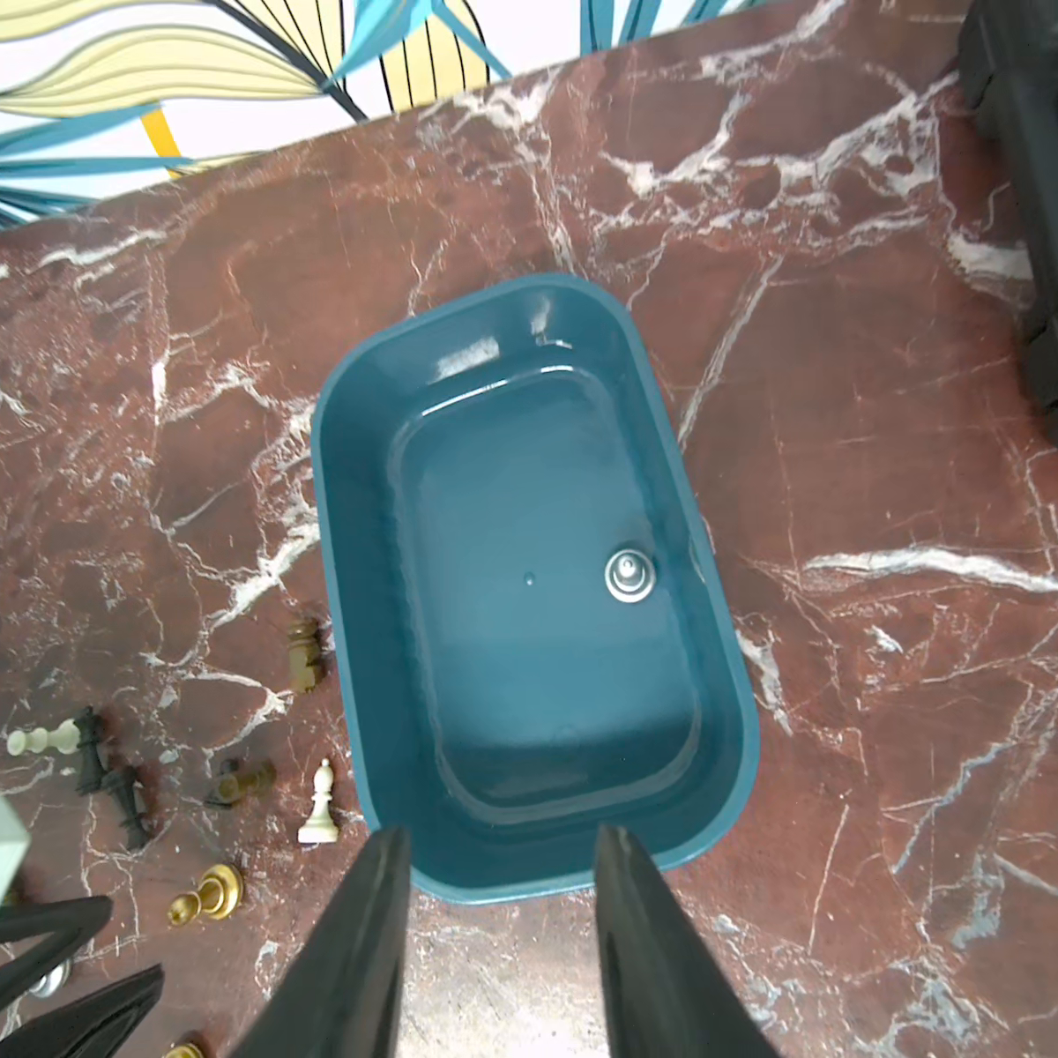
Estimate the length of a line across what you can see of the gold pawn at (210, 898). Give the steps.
True span ≈ 4.2 cm
Edge pixels: (181, 925), (238, 875)
Span in pixels = √((238 - 181)² + (925 - 875)²) = 76 px
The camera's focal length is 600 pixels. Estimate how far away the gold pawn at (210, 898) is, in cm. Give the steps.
Distance from the camera = focal length · true span / span in pixels = 600 · 4.2 / 76 = 33.2 cm
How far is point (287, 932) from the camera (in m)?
0.315
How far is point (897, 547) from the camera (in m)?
0.284
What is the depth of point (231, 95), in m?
0.427
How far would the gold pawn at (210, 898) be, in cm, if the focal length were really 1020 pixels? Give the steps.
Distance from the camera = focal length · true span / span in pixels = 1020 · 4.2 / 76 = 56.4 cm
